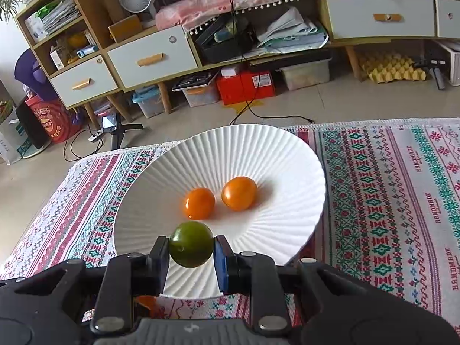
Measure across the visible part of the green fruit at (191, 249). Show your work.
Real size ≈ 2.3 cm
Edges: (191, 221), (191, 267)
Apparent size = 267 − 221 = 46 px
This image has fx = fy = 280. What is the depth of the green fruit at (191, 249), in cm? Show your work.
Depth = focal length × real size / apparent size = 280 × 2.3 / 46 = 14.0 cm
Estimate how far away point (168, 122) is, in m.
1.219
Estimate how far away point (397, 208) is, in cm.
20.8
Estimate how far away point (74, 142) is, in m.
1.468
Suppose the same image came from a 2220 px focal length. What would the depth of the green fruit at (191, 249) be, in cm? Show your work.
Depth = focal length × real size / apparent size = 2220 × 2.3 / 46 = 111.0 cm
